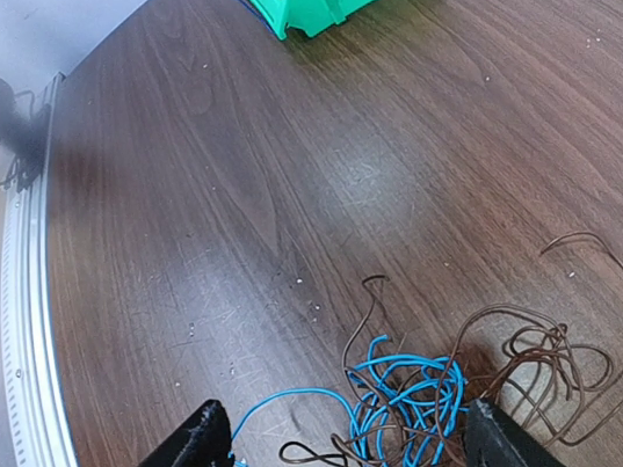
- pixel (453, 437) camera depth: 0.173 meters
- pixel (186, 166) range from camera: 0.339 meters
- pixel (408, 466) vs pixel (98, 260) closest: pixel (408, 466)
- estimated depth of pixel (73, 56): 0.648 meters
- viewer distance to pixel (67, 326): 0.339 meters
